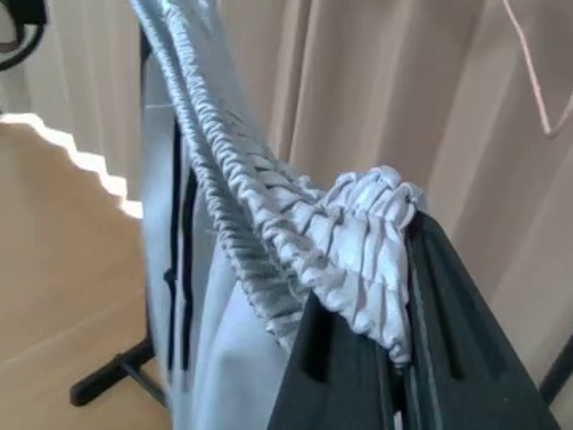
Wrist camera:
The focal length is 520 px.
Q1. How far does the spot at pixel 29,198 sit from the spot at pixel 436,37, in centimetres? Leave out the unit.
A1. 125.7

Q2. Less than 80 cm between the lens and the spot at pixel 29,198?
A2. No.

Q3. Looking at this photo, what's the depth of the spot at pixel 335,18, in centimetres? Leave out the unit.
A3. 82.4

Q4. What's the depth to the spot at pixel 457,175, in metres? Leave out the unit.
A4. 0.833

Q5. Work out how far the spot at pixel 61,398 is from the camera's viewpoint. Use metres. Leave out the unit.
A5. 1.074

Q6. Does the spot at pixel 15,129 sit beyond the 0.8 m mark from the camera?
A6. Yes.

